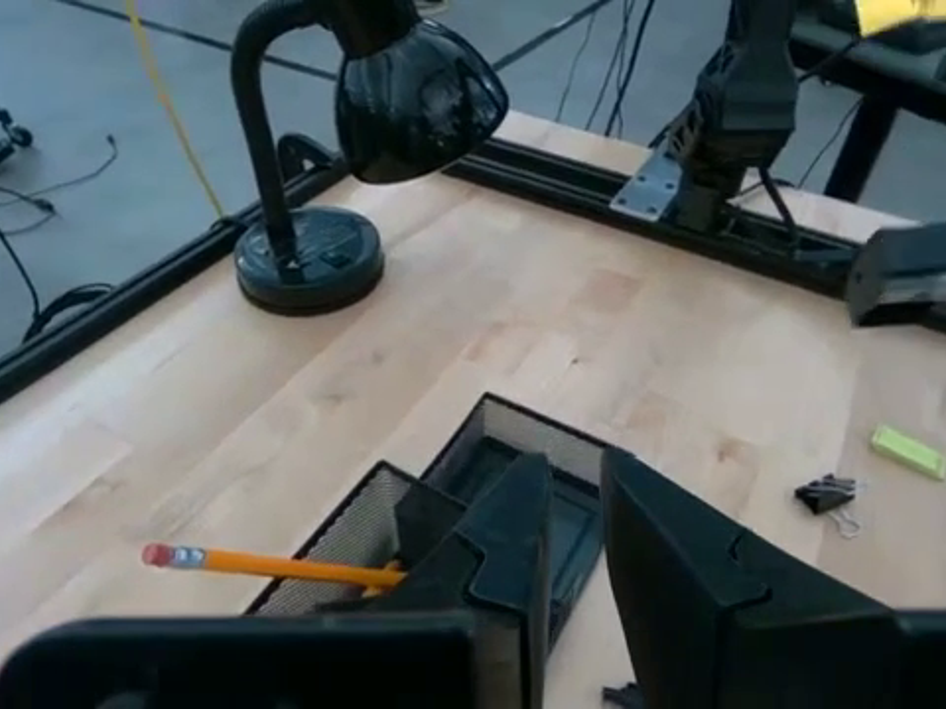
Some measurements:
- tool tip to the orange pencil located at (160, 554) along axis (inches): 3.1
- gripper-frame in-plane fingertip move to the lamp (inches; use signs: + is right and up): (-2.8, 3.0)
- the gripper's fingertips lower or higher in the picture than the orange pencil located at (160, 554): higher
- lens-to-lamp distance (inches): 16.5
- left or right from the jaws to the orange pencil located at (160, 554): left
